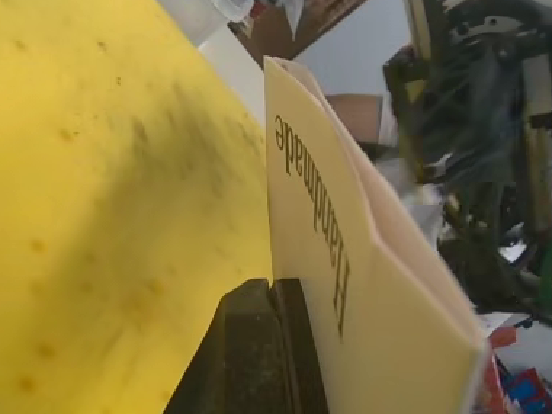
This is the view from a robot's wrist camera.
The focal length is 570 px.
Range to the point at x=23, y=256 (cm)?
roughly 19.4cm
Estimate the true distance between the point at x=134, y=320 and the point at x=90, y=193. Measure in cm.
roughly 6.0cm
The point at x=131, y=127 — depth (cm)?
roughly 30.8cm
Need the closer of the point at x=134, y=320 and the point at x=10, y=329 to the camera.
the point at x=10, y=329
